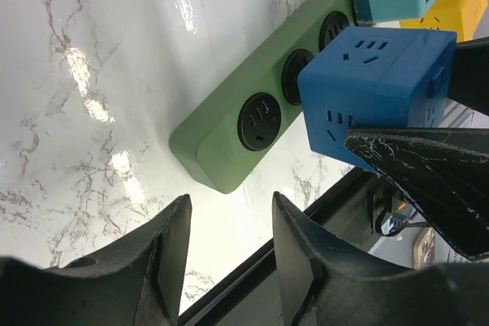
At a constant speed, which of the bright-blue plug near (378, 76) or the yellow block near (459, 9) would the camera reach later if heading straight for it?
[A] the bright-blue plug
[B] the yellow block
[B]
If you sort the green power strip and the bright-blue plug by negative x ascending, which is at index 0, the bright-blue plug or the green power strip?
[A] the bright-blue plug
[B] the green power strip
[A]
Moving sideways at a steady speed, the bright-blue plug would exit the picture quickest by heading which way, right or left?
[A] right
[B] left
[A]
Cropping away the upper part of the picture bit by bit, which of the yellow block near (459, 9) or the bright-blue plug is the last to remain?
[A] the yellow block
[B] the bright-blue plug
[B]
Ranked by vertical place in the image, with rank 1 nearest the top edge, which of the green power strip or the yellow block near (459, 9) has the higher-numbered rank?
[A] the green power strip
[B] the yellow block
[A]
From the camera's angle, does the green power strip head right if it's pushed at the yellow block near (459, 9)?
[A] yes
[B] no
[A]
